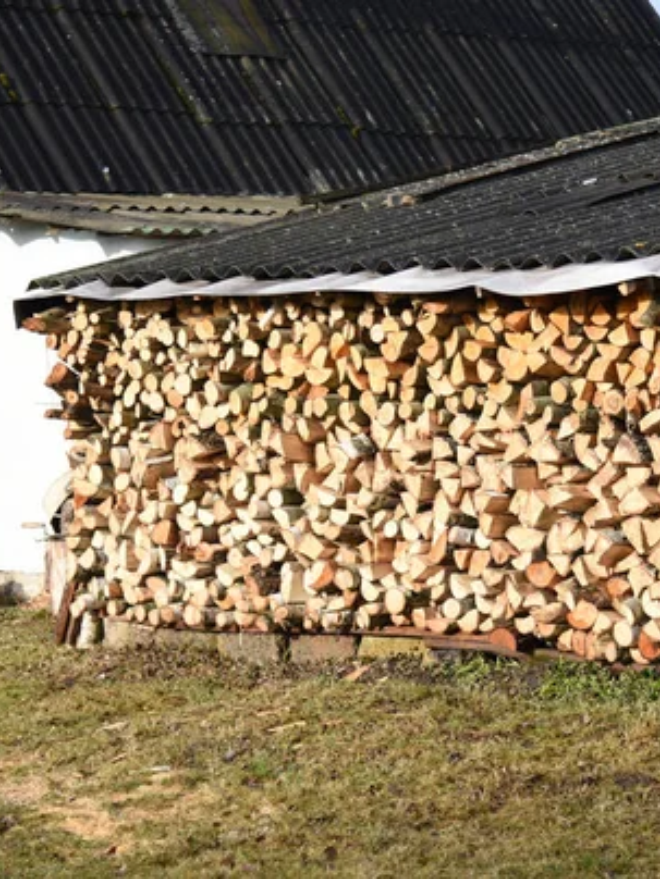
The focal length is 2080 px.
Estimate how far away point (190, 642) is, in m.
11.117
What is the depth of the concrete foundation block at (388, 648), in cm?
997.7
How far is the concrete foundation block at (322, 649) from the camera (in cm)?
1037.9
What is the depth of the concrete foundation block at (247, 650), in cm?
1068.8
